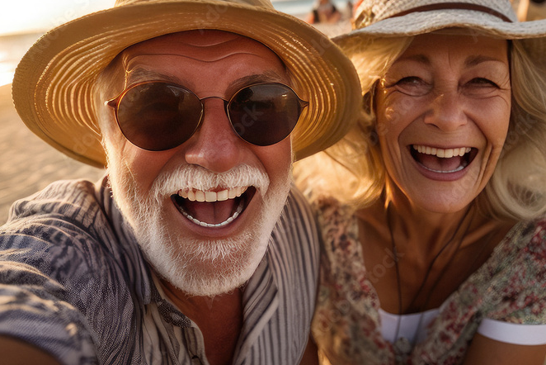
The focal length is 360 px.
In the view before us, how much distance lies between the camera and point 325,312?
7.12 ft

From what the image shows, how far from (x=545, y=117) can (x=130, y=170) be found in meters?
1.98

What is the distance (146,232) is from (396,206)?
136 centimetres

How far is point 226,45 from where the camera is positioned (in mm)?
1337

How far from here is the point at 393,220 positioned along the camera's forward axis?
6.92 feet

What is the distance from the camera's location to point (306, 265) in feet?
6.37

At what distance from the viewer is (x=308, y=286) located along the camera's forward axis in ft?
6.36

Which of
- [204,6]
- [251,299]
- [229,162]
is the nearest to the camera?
[204,6]

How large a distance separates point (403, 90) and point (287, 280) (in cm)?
106

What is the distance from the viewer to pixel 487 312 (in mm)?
1765

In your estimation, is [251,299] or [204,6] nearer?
[204,6]

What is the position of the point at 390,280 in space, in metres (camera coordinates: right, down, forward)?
(0.67, 0.55, 2.08)

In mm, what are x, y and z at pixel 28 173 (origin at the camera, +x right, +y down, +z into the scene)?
(-4007, -179, 6194)

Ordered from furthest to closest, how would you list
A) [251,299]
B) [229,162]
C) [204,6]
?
[251,299] → [229,162] → [204,6]

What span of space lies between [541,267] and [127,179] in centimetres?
186

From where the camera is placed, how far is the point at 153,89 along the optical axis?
1262mm

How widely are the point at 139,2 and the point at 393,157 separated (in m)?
1.31

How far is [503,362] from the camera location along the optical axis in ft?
5.61

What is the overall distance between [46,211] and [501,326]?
1964 mm

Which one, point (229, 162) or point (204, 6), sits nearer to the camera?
point (204, 6)

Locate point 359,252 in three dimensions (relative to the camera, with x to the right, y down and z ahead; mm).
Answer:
(461, 365, 1956)

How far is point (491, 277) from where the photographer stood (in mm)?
1797
